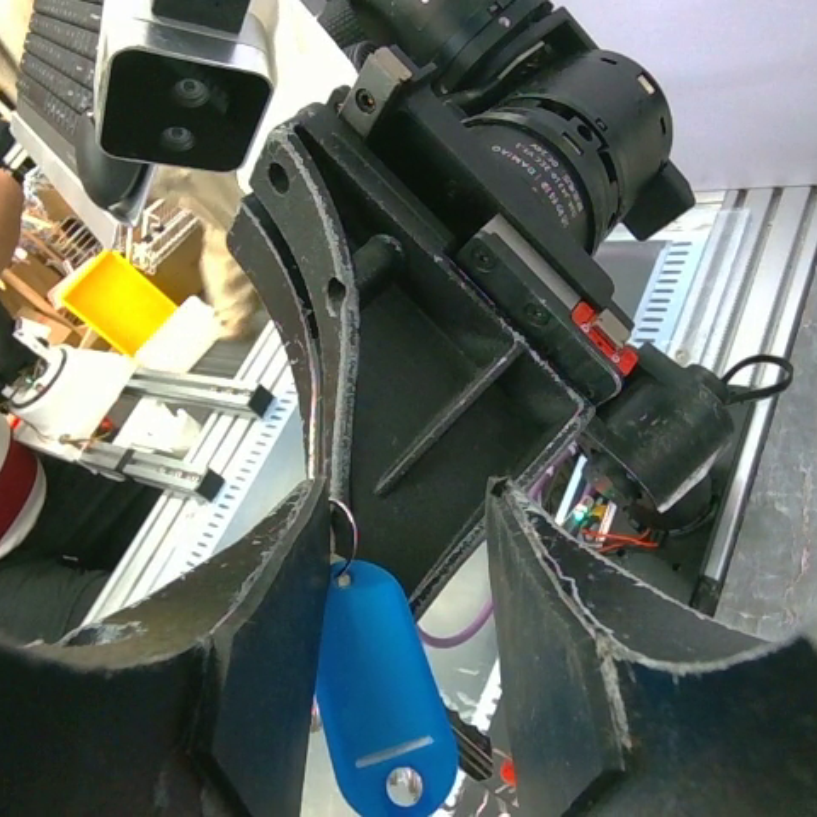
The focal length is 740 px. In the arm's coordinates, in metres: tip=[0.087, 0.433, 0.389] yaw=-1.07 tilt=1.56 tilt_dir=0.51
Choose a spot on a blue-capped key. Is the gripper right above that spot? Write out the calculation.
Blue-capped key: pixel (380, 705)
Where the gripper would land: (440, 528)
Gap right in the image ≈ -0.009 m
Gap up in the image ≈ -0.039 m
Image right, in the arm's axes = (cos(yaw), sin(yaw)) = (cos(-1.07), sin(-1.07)) = (0.480, -0.877)
Image up, in the arm's axes = (-sin(yaw), cos(yaw)) = (0.877, 0.480)
Move = gap right · image right + gap up · image up = -0.009 · (0.480, -0.877) + (-0.039) · (0.877, 0.480) = (-0.039, -0.011) m
Target = tip + move = (0.087, 0.433) + (-0.039, -0.011) = (0.048, 0.422) m
Length of the move = √((-0.039)² + (-0.011)²) = 0.041 m
Lined up (within 0.02 m)? 0.041 ≥ 0.02, so no
